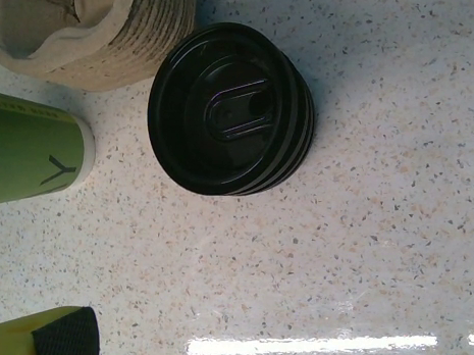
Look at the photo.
Which way, left or right in the camera view, would the black lid need to slide to close the horizontal gap with the cup?
Answer: Left
Suppose something hits the cup on the side opposite the black lid. Does the cup move right or left in the image?
Answer: Right
